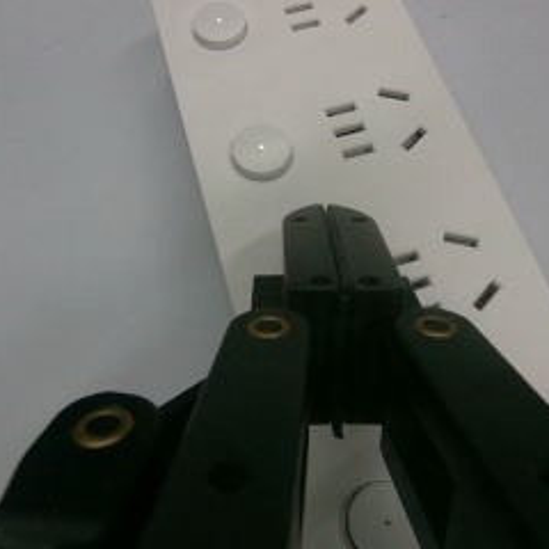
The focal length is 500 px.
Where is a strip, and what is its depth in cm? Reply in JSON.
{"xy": [309, 78], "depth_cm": 13.0}
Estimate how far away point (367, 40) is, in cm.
13.4
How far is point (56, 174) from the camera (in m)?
0.15
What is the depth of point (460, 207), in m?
0.12
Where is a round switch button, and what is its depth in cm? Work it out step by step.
Position in the image: (261, 149)
Endpoints: (232, 152), (291, 152)
Size in the image = 291 − 232 = 59 px
Actual size ≈ 1.4 cm
Distance from the camera = focal length × actual size / size in the image = 500 × 1.4 / 59 = 11.9 cm
